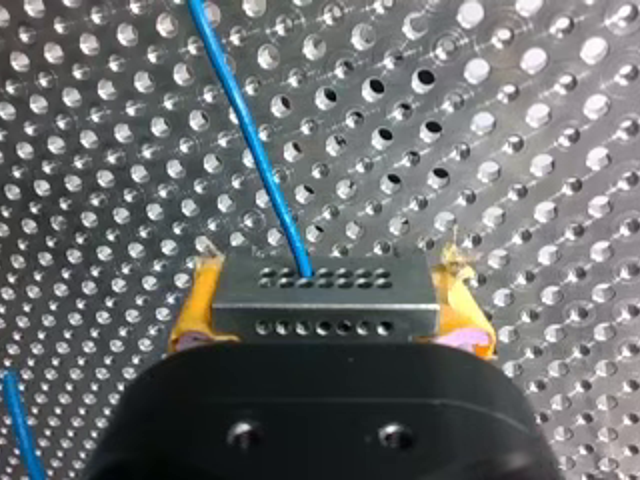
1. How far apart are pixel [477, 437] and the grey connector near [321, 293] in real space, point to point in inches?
About 2.0 in.
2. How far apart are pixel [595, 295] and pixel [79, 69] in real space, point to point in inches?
About 9.7 in.
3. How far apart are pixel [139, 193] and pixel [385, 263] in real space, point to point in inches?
About 7.8 in.
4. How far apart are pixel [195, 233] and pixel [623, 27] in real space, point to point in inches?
About 7.9 in.
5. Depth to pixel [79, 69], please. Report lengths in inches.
About 10.7 in.
